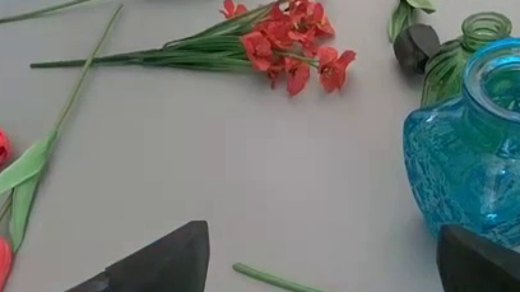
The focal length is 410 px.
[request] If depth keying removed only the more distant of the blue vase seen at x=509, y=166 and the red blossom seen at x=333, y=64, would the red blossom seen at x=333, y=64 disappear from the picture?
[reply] Yes.
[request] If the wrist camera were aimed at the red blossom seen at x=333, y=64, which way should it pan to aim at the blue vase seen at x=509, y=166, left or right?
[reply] Right.
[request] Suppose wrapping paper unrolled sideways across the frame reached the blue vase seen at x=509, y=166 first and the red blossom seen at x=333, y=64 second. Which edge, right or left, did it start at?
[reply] Right.
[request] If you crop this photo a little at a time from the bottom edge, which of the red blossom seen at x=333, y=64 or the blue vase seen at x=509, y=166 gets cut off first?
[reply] The blue vase.
